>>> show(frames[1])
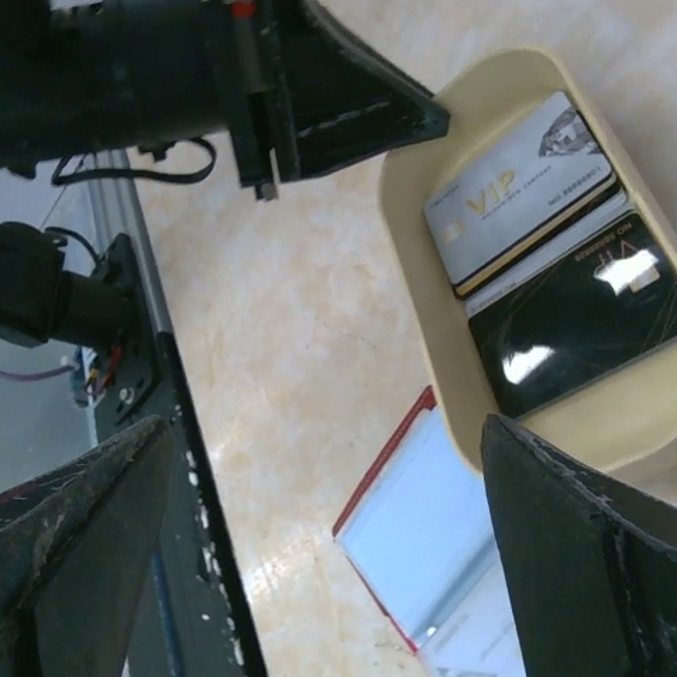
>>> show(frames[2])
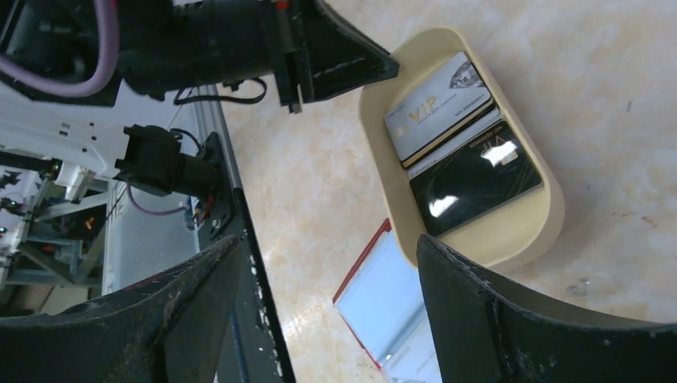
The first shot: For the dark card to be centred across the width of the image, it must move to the left.
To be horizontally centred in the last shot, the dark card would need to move left.
